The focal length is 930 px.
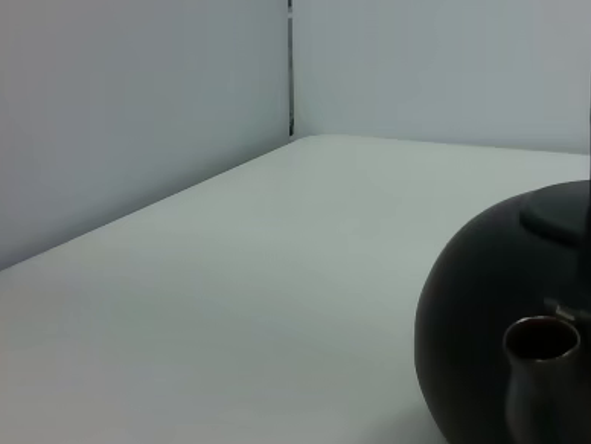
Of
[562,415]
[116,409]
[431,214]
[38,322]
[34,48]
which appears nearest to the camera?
[562,415]

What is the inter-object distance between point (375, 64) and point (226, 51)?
139 millimetres

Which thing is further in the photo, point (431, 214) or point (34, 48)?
point (431, 214)

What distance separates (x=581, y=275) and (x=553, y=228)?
2.4cm

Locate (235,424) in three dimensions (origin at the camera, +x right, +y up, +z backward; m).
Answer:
(-0.022, -0.075, -0.340)

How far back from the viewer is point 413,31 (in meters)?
0.75

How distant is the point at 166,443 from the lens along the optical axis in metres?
0.33

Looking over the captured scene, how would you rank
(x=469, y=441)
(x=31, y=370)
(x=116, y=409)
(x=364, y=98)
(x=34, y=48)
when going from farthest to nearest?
(x=364, y=98), (x=34, y=48), (x=31, y=370), (x=116, y=409), (x=469, y=441)

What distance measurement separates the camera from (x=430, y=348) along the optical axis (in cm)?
28.4

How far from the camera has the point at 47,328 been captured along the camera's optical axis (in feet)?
1.40

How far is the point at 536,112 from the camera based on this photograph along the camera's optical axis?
72.8cm

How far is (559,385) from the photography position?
0.20 metres

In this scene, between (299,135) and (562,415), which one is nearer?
(562,415)

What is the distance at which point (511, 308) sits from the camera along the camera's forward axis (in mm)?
260

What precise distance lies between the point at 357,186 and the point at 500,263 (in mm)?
376

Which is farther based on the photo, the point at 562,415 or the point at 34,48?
the point at 34,48

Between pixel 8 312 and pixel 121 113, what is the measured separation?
0.18m

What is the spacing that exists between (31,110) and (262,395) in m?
0.24

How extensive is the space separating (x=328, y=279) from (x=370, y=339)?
0.246 feet

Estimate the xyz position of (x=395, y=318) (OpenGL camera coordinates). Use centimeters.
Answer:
(4.6, -4.4, -43.1)

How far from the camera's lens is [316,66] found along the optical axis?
2.592ft

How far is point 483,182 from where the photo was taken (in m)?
0.65

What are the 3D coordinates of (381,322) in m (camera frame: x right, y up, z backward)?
(0.039, -0.046, -0.425)
